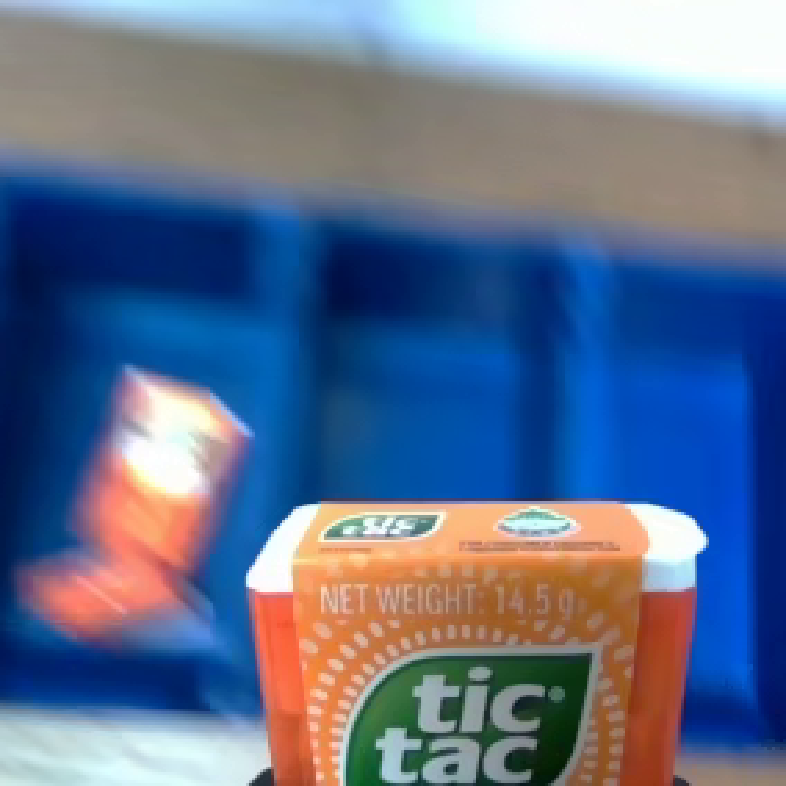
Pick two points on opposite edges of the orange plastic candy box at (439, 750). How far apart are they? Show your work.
Actual size ≈ 3.3 cm
Endpoints: (272, 750), (673, 750)
Size in the image = 673 - 272 = 401 px
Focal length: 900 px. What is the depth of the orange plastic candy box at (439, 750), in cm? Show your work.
Distance = focal length × actual size / size in the image = 900 × 3.3 / 401 = 7.4 cm
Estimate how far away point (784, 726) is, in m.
0.32
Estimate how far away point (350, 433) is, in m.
0.35
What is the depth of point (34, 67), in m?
0.37
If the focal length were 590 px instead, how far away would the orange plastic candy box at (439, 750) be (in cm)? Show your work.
Distance = focal length × actual size / size in the image = 590 × 3.3 / 401 = 4.9 cm
